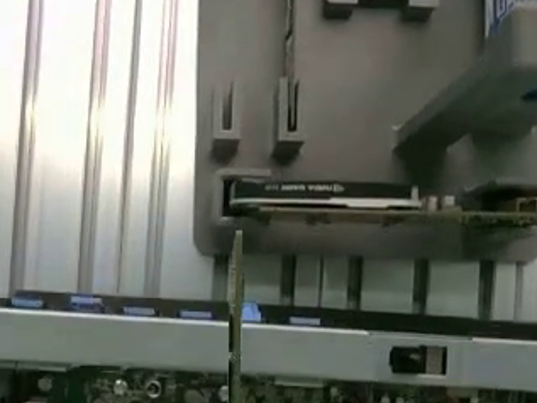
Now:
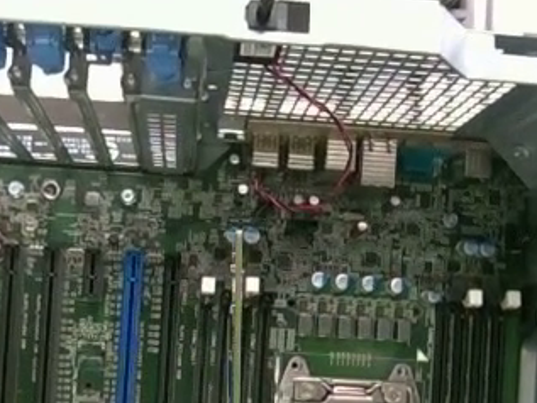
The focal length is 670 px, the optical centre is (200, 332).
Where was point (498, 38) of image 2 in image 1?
out of view
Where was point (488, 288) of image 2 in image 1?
out of view
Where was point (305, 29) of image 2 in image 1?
[442, 371]
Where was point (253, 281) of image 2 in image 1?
out of view
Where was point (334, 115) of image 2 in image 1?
hidden
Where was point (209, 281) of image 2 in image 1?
out of view
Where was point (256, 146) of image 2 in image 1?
hidden
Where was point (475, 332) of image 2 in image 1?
out of view
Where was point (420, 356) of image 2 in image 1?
out of view
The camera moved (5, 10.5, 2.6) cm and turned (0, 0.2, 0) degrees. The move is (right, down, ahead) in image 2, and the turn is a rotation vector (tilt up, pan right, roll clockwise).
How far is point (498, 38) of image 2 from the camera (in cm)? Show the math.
Same point in image 1: out of view, so can't triangulate
Depth ≈ 22.0 cm
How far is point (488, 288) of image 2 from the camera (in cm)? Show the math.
Same point in image 1: out of view, so can't triangulate
Depth ≈ 35.1 cm
